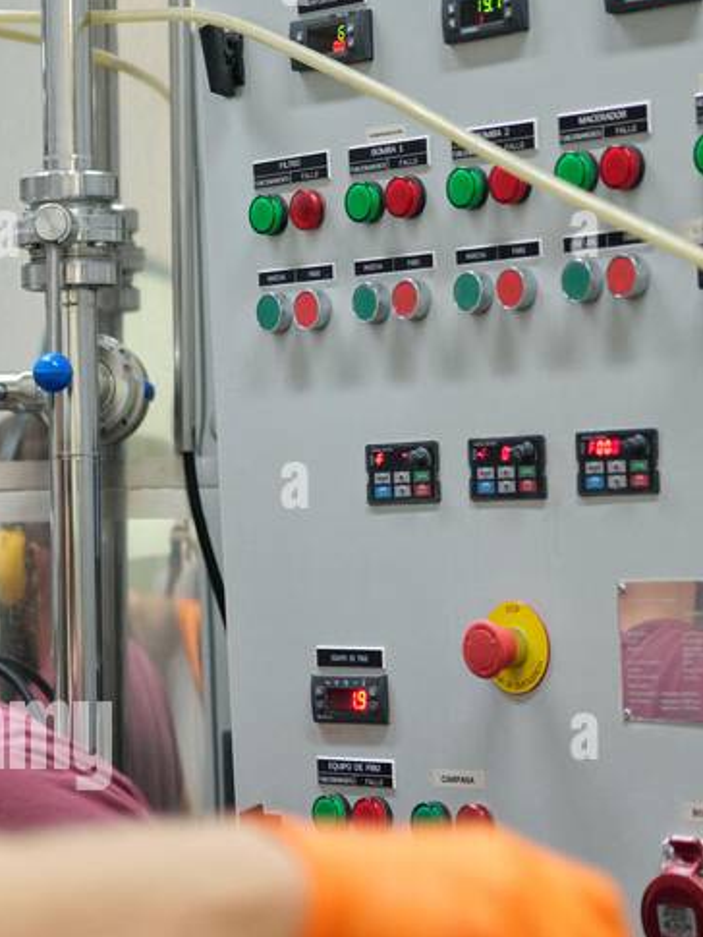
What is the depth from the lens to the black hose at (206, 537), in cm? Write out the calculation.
Opposite edges: (188, 450), (224, 626)
Actual size parallel to the image plane ≈ 18.7 cm
Size in the image = √((224 − 188)² + (626 − 450)²) = 180 px
Focal length ≈ 2860 px
Distance = focal length × actual size ÷ size in the image = 2860 × 18.7 ÷ 180 = 297.1 cm
